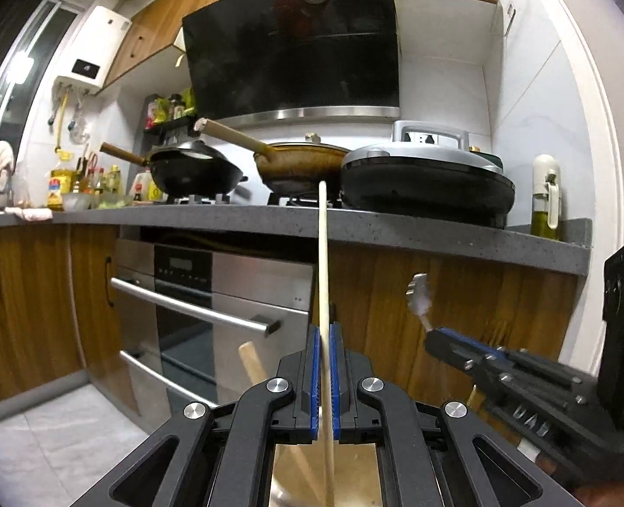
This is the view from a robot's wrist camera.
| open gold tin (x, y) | no open gold tin in view |
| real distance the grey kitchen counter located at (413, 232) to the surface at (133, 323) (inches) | 28.0 |
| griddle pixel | (426, 184) |
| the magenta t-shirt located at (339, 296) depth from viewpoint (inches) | not visible |
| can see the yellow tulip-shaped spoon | no |
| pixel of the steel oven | (204, 302) |
